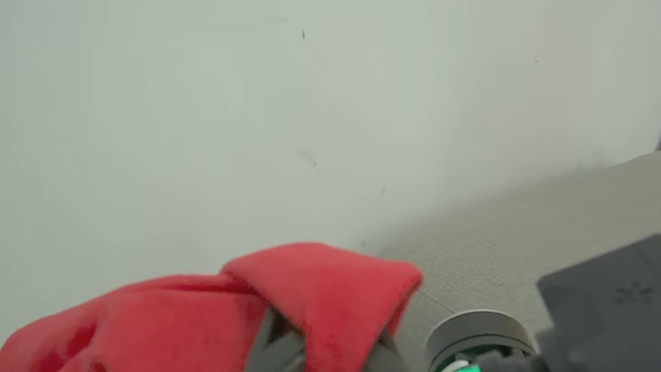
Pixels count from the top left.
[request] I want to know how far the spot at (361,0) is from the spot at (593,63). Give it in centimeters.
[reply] 73.2 cm
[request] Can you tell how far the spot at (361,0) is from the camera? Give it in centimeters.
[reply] 66.9 cm
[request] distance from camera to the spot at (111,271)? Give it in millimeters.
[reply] 556 mm
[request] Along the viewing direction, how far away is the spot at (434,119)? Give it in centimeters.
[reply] 84.8 cm
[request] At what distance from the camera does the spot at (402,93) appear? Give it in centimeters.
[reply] 77.9 cm
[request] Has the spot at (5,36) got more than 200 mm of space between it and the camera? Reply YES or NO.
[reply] YES
